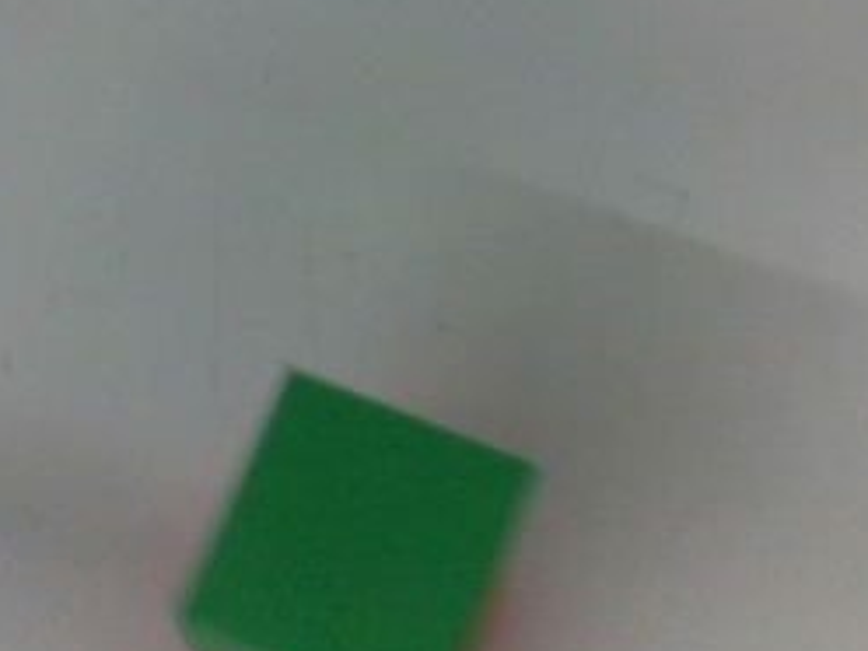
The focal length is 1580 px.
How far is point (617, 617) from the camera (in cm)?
37.4
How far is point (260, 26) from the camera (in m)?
0.427
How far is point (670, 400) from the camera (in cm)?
39.6
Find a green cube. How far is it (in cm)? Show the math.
Pixel: (341, 582)
Edges: (229, 508), (482, 610)
Size in pixels = sqrt((482 - 229)**2 + (610 - 508)**2) = 273 px
Real size ~ 4.7 cm
Depth = focal length * real size / size in pixels = 1580 * 4.7 / 273 = 27.2 cm
